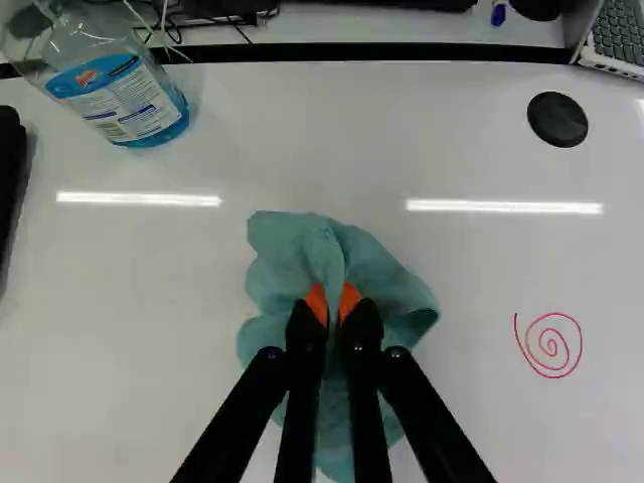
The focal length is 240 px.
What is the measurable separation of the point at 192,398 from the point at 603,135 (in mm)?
624

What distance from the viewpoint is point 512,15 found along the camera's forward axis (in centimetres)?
35.7

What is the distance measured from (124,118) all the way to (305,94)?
0.726 feet

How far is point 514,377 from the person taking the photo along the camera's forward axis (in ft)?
0.873

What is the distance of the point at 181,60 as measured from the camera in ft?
1.171

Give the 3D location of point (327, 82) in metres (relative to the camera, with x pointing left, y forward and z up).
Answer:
(0.005, 0.340, 0.238)

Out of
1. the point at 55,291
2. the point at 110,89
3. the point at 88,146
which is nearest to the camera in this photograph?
the point at 110,89

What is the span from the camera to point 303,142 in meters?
0.323

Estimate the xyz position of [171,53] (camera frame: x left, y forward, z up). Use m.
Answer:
(0.238, 0.351, 0.292)

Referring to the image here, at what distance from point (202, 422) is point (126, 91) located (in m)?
0.358

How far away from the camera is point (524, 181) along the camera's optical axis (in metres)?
0.313

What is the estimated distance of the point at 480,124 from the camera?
0.329 meters

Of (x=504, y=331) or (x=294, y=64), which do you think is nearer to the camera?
(x=504, y=331)

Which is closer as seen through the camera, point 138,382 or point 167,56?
point 138,382

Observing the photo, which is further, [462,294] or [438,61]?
[438,61]

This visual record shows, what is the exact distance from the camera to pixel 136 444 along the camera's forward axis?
24.4cm

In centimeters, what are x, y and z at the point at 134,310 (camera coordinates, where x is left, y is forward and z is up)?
(22.5, 27.2, -6.9)

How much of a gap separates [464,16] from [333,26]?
0.201 metres

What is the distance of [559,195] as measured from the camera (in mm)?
308

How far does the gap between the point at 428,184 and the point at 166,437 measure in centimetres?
41.6

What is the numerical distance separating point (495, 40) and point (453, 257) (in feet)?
1.110

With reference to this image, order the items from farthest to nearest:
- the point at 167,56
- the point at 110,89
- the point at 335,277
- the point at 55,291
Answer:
the point at 167,56, the point at 55,291, the point at 110,89, the point at 335,277

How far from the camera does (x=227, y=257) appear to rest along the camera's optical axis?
292 millimetres
